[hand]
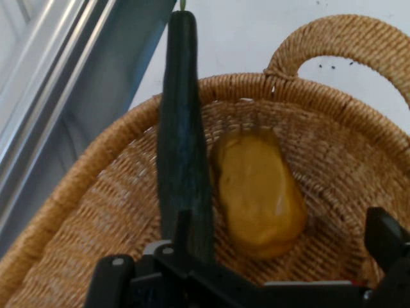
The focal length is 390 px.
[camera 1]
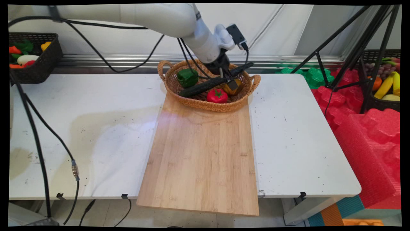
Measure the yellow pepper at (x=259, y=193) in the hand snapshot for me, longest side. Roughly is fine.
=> 9 centimeters
